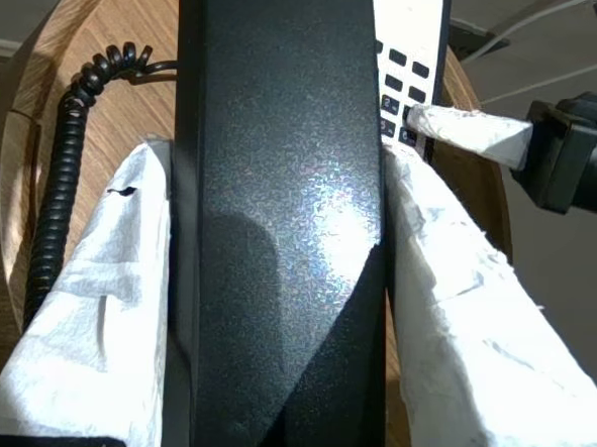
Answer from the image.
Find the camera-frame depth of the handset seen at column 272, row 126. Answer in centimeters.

Estimated at 10.1 cm.

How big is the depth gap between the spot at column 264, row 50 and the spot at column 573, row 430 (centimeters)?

The spot at column 264, row 50 sits 3.5 cm further back.

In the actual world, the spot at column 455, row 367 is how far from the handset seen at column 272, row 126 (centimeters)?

My estimate is 4.6 cm.

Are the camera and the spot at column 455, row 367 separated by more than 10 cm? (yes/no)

no

